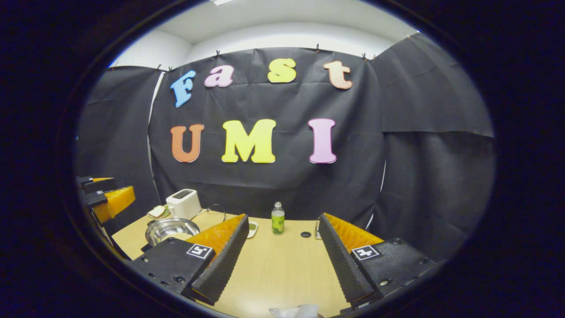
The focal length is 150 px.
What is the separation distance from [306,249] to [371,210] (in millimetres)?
666

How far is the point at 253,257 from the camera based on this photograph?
456 mm

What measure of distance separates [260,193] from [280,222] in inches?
12.59

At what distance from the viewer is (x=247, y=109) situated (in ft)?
2.775

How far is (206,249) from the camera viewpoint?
65 mm

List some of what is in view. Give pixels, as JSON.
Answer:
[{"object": "pot", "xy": [170, 229]}, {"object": "wooden table", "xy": [273, 269]}]

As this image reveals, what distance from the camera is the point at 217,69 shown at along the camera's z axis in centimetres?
79.1

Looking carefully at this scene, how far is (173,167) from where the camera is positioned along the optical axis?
858 mm

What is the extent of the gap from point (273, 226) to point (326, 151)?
57.3cm

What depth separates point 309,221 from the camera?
30.08 inches

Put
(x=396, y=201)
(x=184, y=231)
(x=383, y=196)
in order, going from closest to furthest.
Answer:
(x=184, y=231) → (x=396, y=201) → (x=383, y=196)

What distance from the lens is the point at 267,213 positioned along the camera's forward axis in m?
0.911

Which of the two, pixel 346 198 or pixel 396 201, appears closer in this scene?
pixel 396 201

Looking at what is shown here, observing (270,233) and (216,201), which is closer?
(270,233)

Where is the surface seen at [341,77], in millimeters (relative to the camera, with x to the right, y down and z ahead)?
(412, -679, 756)

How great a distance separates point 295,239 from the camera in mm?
596

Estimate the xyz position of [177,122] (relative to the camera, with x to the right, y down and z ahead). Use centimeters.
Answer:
(-82.6, -35.7, 83.2)

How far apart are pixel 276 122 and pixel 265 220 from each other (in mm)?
687
